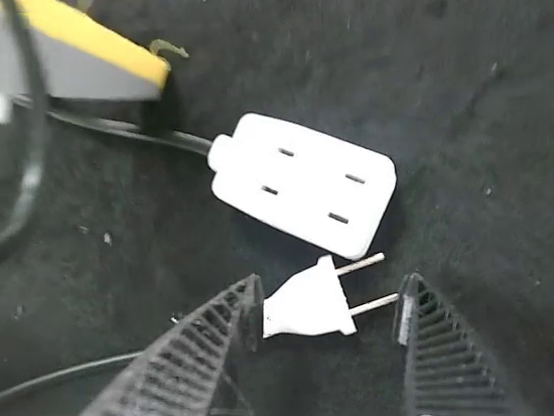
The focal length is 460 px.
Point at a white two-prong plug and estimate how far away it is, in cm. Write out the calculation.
Pixel: (308, 306)
Edges: (327, 256), (331, 331)
Size in pixels = sqrt((331 - 327)**2 + (331 - 256)**2) = 75 px
True size ~ 2.3 cm
Depth = focal length * true size / size in pixels = 460 * 2.3 / 75 = 14.1 cm
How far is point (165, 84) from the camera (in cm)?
16.2
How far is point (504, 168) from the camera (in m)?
0.14
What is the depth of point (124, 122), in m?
0.16
